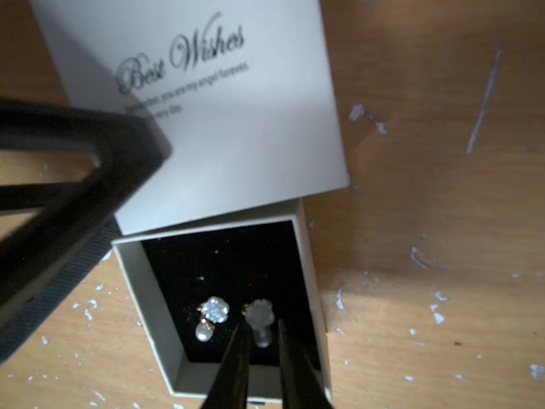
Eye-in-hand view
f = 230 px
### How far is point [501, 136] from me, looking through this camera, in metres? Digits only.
0.086

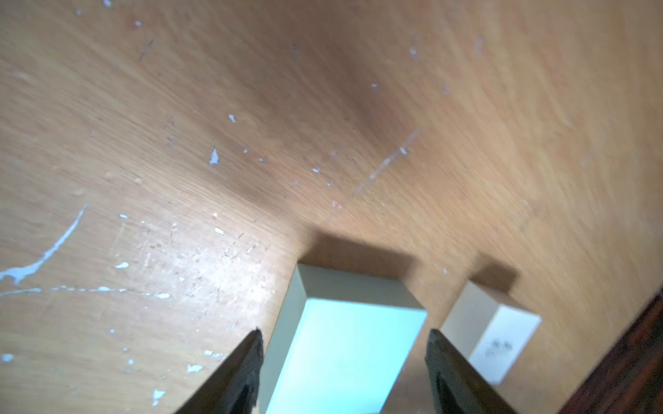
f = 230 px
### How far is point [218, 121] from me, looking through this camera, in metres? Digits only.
0.116

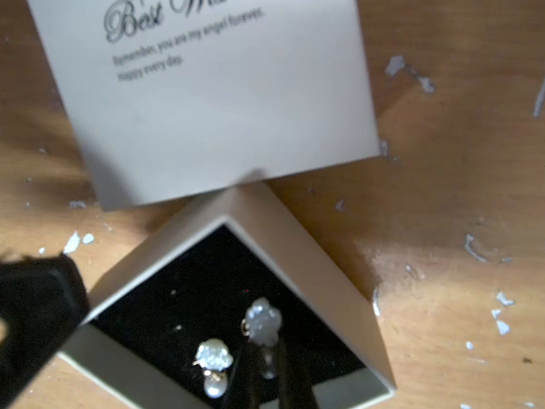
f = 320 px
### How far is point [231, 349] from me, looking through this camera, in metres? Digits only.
0.115

